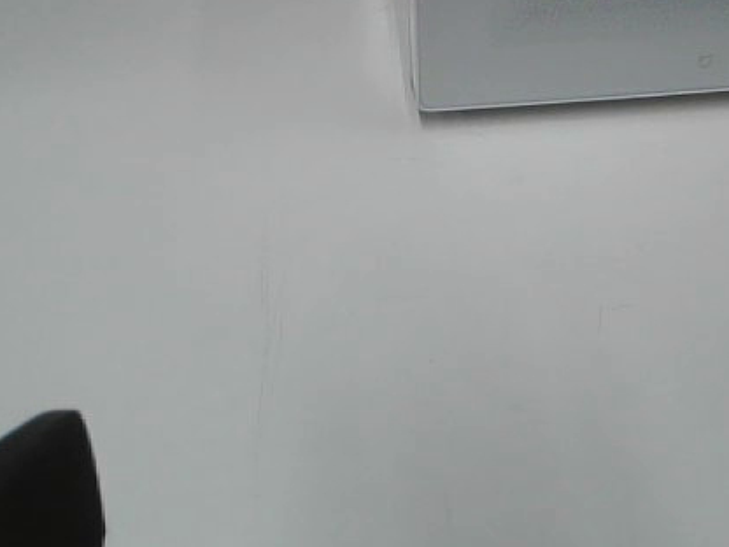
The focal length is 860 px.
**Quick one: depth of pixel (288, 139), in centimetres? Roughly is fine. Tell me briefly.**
From the lens, pixel (288, 139) is about 56 cm away.

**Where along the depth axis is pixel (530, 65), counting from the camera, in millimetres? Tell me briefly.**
The distance between the lens and pixel (530, 65) is 510 mm.

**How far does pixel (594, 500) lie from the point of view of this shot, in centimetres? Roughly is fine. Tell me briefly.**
The camera is separated from pixel (594, 500) by 38 cm.

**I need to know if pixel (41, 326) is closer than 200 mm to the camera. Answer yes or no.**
No

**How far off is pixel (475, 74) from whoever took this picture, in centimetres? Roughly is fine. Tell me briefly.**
Pixel (475, 74) sits 51 cm from the camera.

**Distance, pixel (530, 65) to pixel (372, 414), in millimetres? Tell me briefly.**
The distance of pixel (530, 65) from pixel (372, 414) is about 232 mm.

